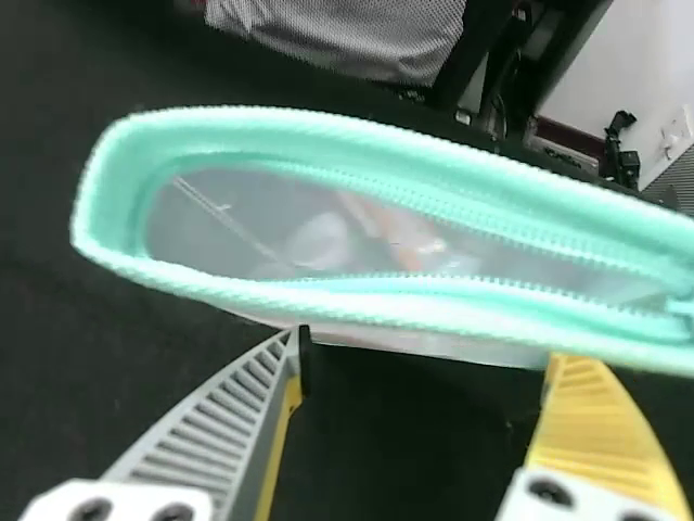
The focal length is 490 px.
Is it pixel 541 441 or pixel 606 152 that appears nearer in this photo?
pixel 541 441

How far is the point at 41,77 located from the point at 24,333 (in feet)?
0.699

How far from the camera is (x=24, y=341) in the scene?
0.839 feet

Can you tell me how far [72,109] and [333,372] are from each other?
26.7cm

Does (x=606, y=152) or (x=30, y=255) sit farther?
(x=606, y=152)

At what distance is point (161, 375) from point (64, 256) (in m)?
0.095

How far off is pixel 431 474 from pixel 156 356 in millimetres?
160

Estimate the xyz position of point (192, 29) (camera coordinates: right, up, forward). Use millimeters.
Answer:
(-129, 203, 448)

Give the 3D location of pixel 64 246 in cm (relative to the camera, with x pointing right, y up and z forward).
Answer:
(-16.0, 0.4, 29.2)

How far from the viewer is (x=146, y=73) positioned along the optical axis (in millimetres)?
399

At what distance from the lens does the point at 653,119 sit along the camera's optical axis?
1.750m

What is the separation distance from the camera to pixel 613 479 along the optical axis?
77 millimetres

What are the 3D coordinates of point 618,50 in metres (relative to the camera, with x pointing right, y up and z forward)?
(0.980, 0.705, 1.710)

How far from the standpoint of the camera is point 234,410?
0.314 ft

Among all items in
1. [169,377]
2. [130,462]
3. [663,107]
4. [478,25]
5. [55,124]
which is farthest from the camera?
[663,107]

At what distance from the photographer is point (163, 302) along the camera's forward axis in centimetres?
28.6

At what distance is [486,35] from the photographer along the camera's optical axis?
22.62 inches

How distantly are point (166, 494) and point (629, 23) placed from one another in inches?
79.89

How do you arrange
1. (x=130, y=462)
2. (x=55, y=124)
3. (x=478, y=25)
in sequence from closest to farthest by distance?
1. (x=130, y=462)
2. (x=55, y=124)
3. (x=478, y=25)

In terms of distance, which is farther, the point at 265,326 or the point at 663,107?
the point at 663,107

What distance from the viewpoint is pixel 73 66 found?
38.4 centimetres

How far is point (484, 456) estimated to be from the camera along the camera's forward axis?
0.905 ft

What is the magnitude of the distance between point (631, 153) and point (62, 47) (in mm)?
1901
